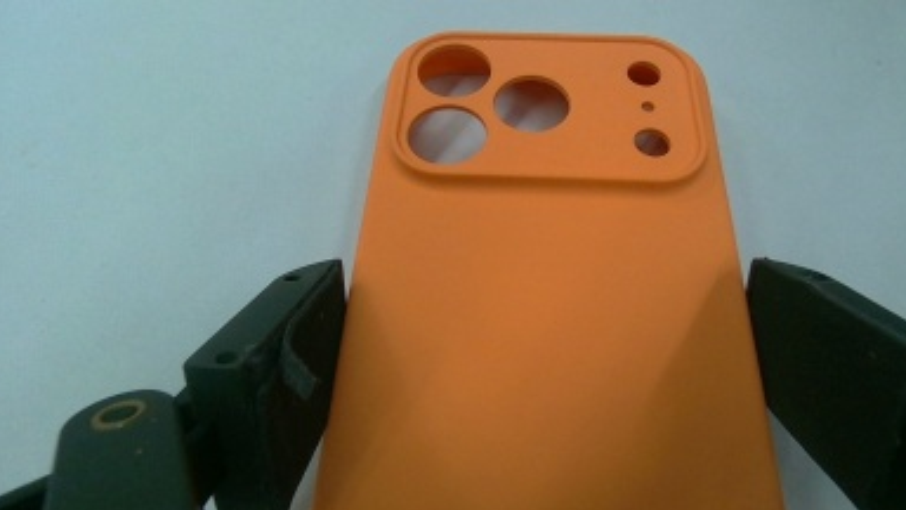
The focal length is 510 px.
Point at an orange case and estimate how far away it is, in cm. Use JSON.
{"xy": [548, 435], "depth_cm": 7.8}
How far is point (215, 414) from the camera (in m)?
0.063
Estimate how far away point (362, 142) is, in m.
0.128
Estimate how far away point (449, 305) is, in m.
0.087
